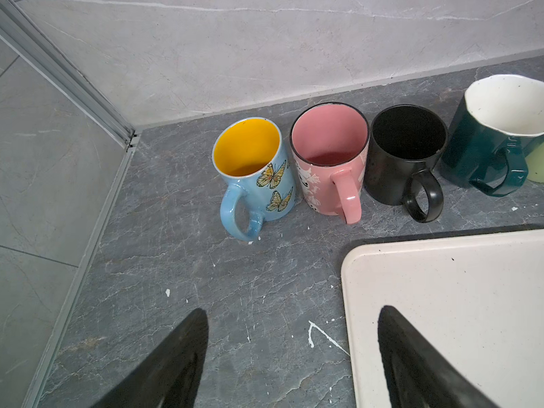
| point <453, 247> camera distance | 26 cm |
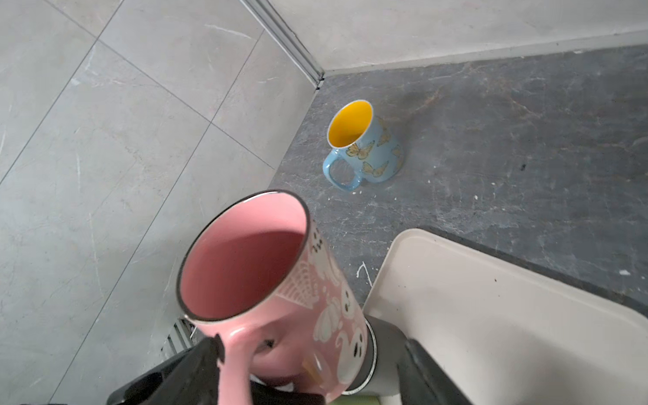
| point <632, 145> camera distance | 33 cm |
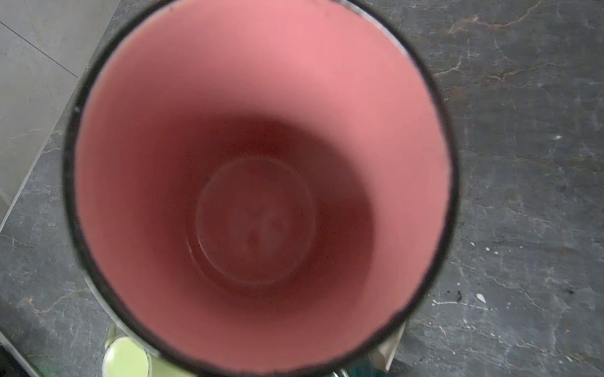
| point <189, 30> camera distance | 7 cm |
